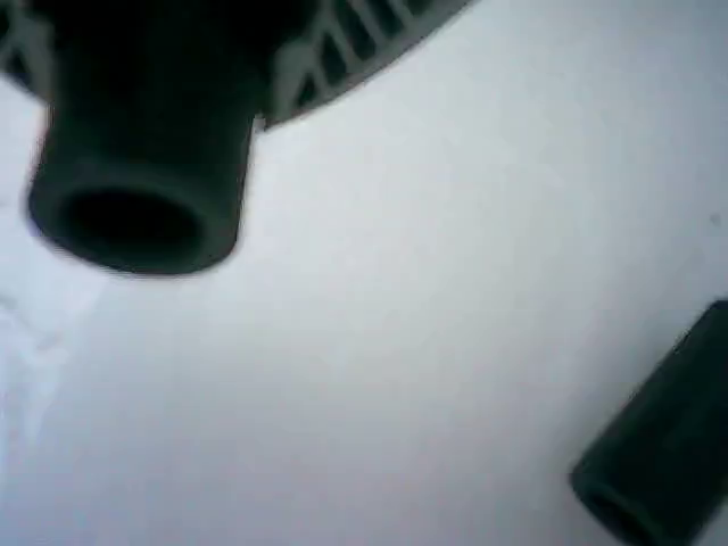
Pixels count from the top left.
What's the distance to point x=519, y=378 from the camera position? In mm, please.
approx. 203 mm
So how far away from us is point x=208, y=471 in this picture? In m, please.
approx. 0.202 m
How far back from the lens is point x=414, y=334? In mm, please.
approx. 197 mm
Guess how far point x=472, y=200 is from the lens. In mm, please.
approx. 188 mm
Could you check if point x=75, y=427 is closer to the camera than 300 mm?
yes
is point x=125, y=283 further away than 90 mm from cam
yes
